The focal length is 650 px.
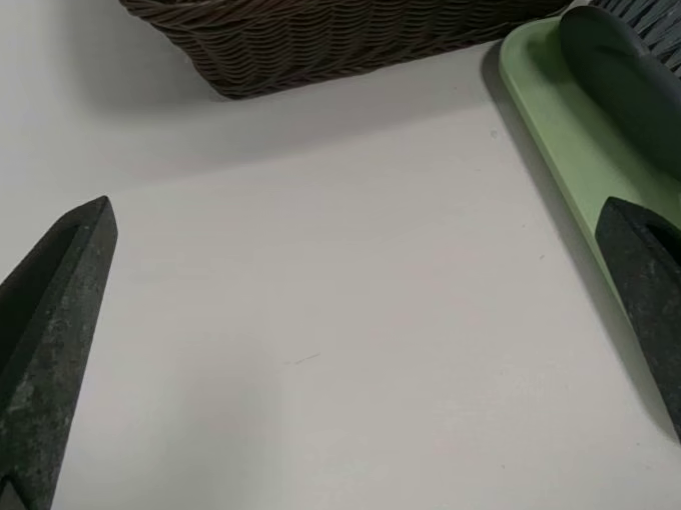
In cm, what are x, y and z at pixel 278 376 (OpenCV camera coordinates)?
(-2.9, 5.6, 30.2)

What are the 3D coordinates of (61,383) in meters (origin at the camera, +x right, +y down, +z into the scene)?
(-0.039, 0.018, 0.089)

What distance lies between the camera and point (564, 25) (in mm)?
376

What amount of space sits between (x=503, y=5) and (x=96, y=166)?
250 mm

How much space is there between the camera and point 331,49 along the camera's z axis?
361 mm

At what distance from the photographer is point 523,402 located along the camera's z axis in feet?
0.966

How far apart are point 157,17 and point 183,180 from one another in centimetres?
9.8

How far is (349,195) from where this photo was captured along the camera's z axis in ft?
1.150

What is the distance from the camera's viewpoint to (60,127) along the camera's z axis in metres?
0.379

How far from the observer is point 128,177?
1.179ft

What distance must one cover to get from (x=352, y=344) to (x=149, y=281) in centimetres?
10.9

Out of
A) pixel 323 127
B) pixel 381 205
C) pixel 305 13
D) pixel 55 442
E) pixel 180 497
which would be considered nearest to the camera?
pixel 55 442

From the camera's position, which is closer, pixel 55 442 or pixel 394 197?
pixel 55 442

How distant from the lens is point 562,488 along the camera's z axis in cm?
27.7

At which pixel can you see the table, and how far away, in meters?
(283, 360), 0.305 meters

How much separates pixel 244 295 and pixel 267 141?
0.325 feet

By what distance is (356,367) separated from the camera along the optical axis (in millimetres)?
303

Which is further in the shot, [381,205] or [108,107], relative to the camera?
[108,107]
